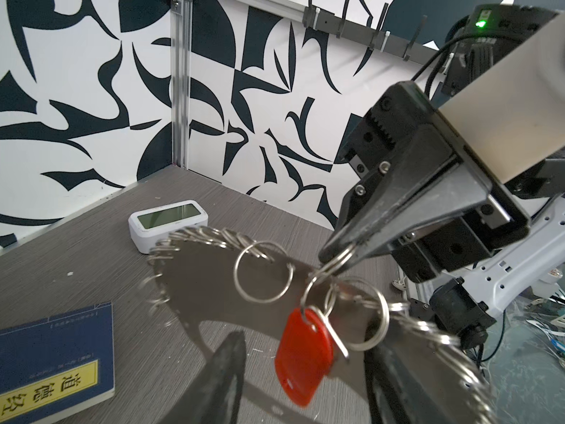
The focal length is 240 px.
Prompt: Using the camera on the wrist, should the hand be nudged up or down to point right at the yellow label? Tell me briefly.
Response: Move down in the image.

Prompt: From the camera, how far is the yellow label? Measure in centimetres. Tell me briefly.
Response: That's 26.0 cm.

Prompt: Left or right of the gripper: the yellow label? Tell me briefly.
Response: Easy: left.

Prompt: Gripper needs to go left or right to reach the blue book? Tell me briefly.
Response: Left for the blue book.

